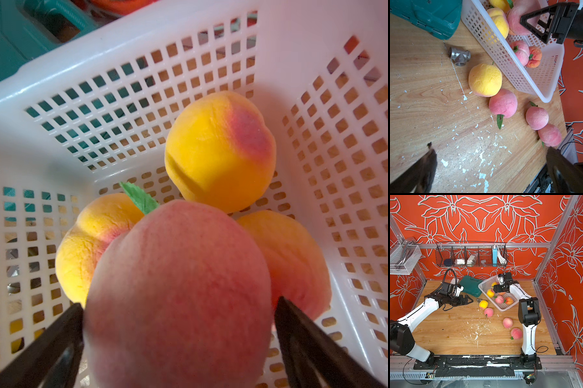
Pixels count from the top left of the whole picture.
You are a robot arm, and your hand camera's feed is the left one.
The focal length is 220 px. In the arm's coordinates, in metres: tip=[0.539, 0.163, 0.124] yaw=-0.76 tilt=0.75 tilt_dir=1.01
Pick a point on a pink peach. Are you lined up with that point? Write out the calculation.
Pink peach: at (179, 269)
Where the gripper would land if it went straight down: (183, 314)
Offset right in the image ≈ 0.003 m
Offset up in the image ≈ 0.019 m
Image right, in the arm's axes = (cos(yaw), sin(yaw)) = (cos(-0.76), sin(-0.76)) = (0.725, -0.689)
Image up, in the arm's axes = (-sin(yaw), cos(yaw)) = (0.689, 0.725)
Move = offset right × image right + offset up × image up = 0.003 × (0.725, -0.689) + 0.019 × (0.689, 0.725) = (0.015, 0.012) m
Goal = tip + move = (0.539, 0.163) + (0.015, 0.012) = (0.554, 0.175) m
Distance to move = √(0.015² + 0.012²) = 0.019 m
Lined up (within 0.02 m)? 0.019 < 0.02, so yes
